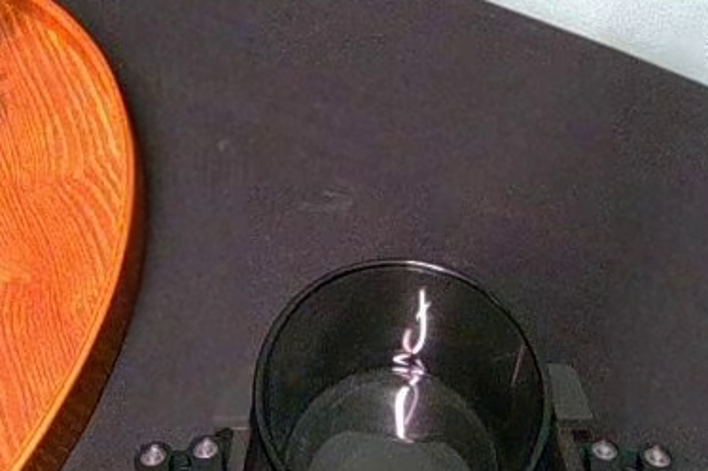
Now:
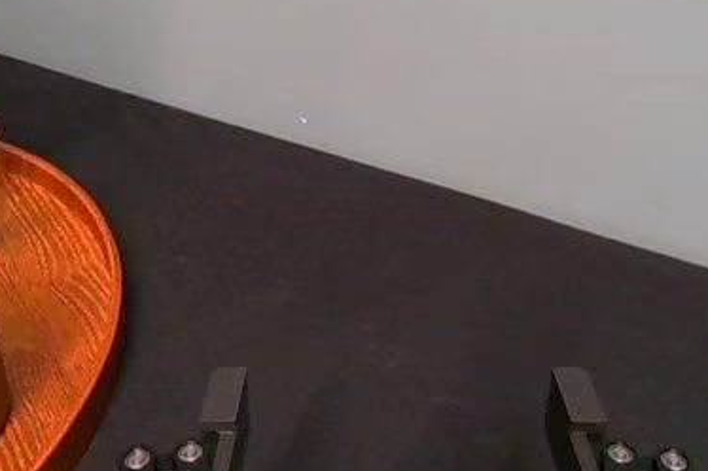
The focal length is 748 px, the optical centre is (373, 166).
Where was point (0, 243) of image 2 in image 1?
[4, 118]
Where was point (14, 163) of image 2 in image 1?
[22, 2]
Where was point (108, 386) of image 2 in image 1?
[115, 342]
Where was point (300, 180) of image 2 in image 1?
[379, 20]
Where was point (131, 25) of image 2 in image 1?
out of view
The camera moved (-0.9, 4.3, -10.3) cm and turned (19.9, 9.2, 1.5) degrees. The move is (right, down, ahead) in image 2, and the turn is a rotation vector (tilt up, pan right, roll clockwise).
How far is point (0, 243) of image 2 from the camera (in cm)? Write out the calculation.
Match in image 1: (4, 118)
Lens distortion: small
Without the rotation = (4, 118) rotated by (-19.9, -9.2, -1.5) degrees = (-179, 406)
Shift in x = -179 − 0 = -179 px
Pixels from centre = -179 − 373 = -552 px
Depth = (focal length × move right − pixels from centre × move ahead) ÷ shift = (748 × (-0.9) − (-552) × (-10.3)) ÷ (-179) = (-673.2 − 5685.6) ÷ (-179) = -6358.8 ÷ (-179) = 35.5 cm
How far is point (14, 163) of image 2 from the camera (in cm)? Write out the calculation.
Match in image 1: (22, 2)
Lens distortion: small
Without the rotation = (22, 2) rotated by (-19.9, -9.2, -1.5) degrees = (-133, 274)
Shift in x = -133 − 14 = -147 px
Pixels from centre = -133 − 373 = -506 px
Depth = (focal length × move right − pixels from centre × move ahead) ÷ shift = (748 × (-0.9) − (-506) × (-10.3)) ÷ (-147) = (-673.2 − 5211.8) ÷ (-147) = -5885 ÷ (-147) = 40.0 cm
